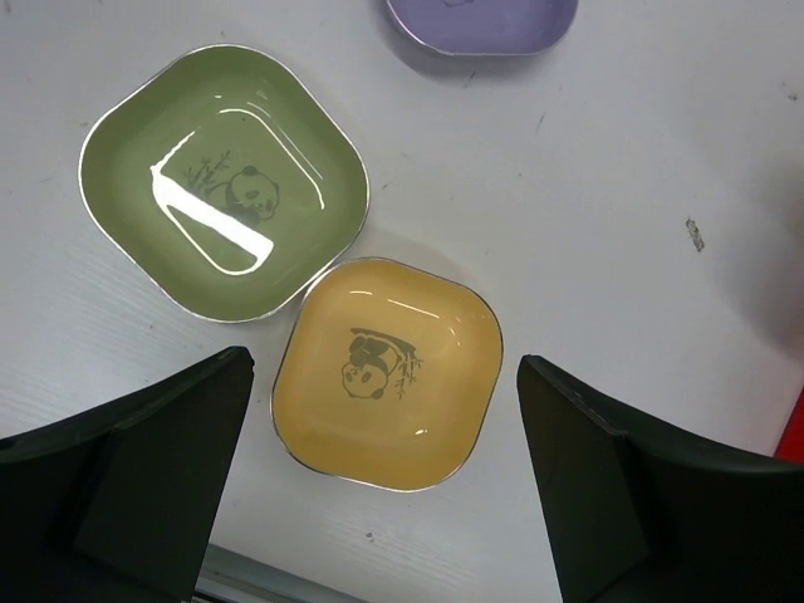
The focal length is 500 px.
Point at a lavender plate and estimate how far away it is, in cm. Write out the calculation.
Pixel: (456, 28)
Edge pixels: (401, 28), (568, 28)
Apparent span = 568 - 401 = 167 px
Physical span ~ 11.7 cm
Distance = focal length * physical span / apparent span = 500 * 11.7 / 167 = 35.0 cm
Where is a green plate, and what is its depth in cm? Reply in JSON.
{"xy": [219, 175], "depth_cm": 31.3}
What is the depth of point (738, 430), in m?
0.448
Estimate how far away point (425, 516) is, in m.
0.368
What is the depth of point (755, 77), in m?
0.431
